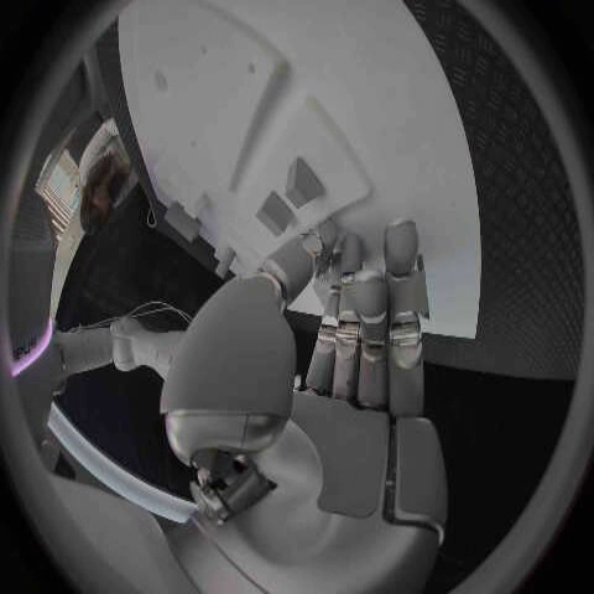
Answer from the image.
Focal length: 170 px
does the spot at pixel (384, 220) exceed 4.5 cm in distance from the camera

Yes

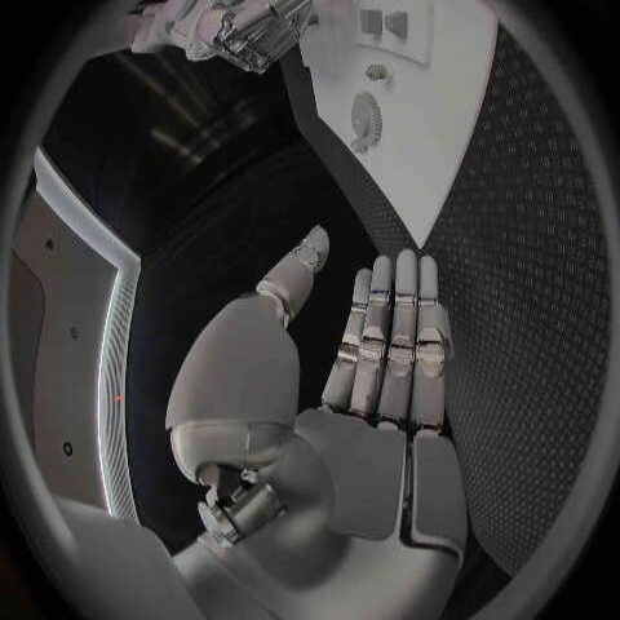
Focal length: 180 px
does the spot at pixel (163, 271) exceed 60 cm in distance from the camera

Yes

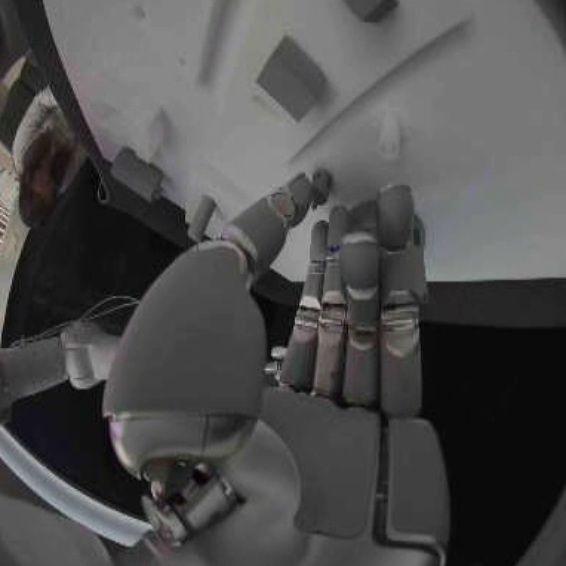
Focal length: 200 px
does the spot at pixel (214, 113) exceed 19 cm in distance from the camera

No

